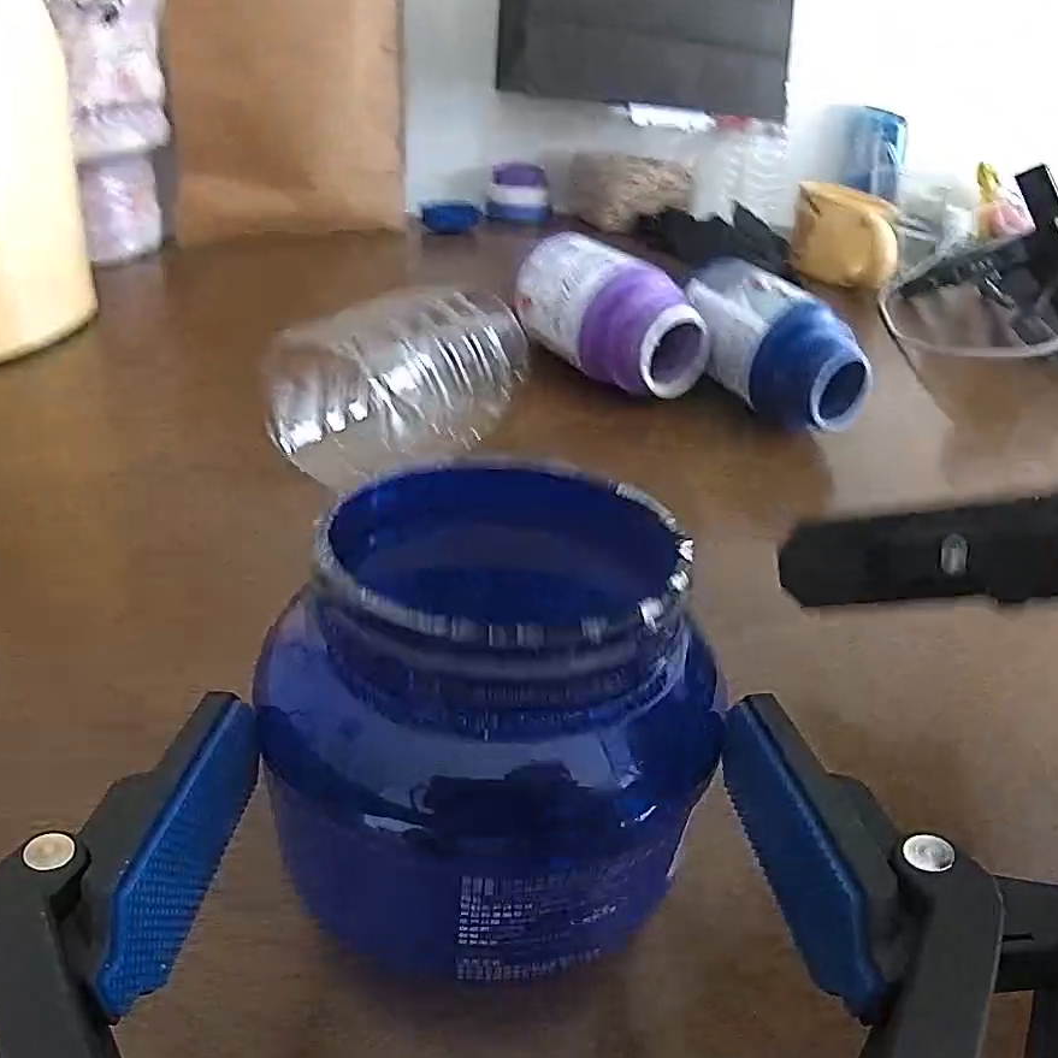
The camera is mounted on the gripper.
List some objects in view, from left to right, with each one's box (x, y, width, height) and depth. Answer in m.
clear plastic jar: [264, 289, 266, 201]; 0.239 m
blue bottle cap: [421, 202, 62, 33]; 0.598 m
purple and white bottle: [515, 234, 195, 164]; 0.319 m
clear plastic jar: [692, 119, 101, 110]; 0.675 m
blue can: [840, 106, 68, 95]; 0.667 m

